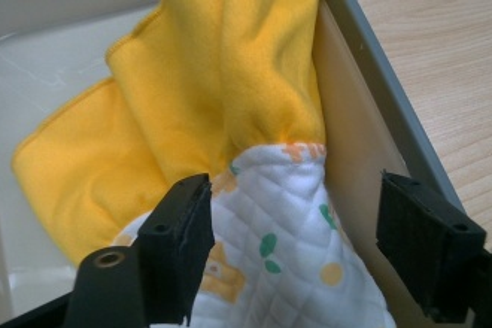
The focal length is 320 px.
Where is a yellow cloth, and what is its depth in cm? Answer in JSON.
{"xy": [207, 93], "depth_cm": 11.5}
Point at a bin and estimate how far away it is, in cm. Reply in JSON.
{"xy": [26, 46], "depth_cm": 19.9}
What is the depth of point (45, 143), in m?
0.154
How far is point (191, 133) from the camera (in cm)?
13.6
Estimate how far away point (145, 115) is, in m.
0.140
